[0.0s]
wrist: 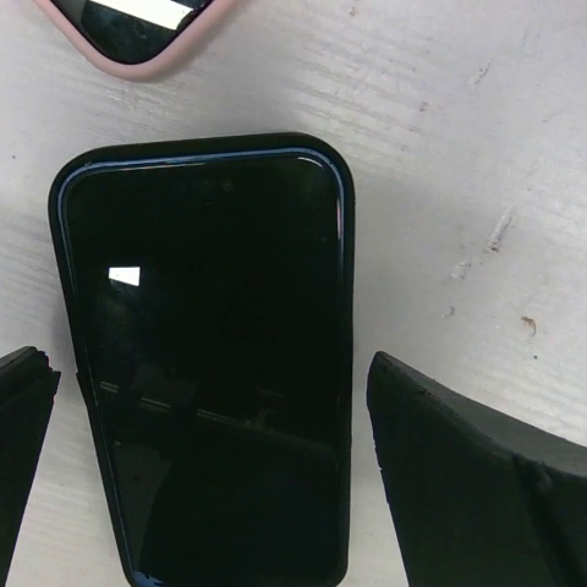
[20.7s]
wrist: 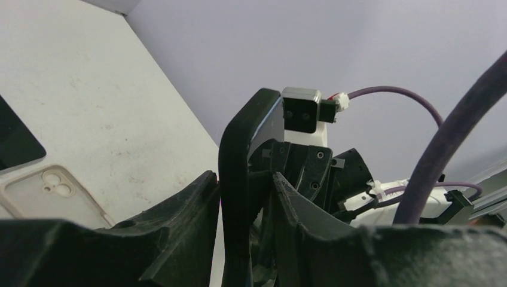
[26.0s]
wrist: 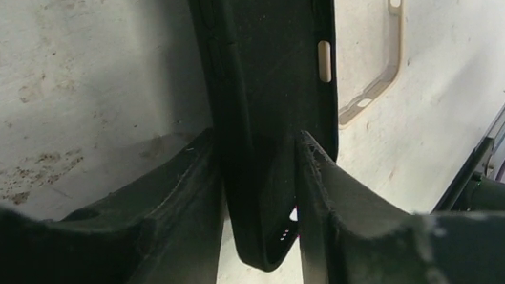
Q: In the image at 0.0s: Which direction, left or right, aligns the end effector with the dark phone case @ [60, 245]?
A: Left
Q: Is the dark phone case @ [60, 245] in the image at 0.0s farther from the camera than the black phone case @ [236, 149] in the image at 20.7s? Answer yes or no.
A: Yes
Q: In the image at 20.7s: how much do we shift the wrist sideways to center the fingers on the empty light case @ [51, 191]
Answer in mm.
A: 233 mm to the left
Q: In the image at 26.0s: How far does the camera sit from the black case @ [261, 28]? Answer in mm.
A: 127 mm
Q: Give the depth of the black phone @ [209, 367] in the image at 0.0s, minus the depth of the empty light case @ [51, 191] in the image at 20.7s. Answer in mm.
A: -156 mm
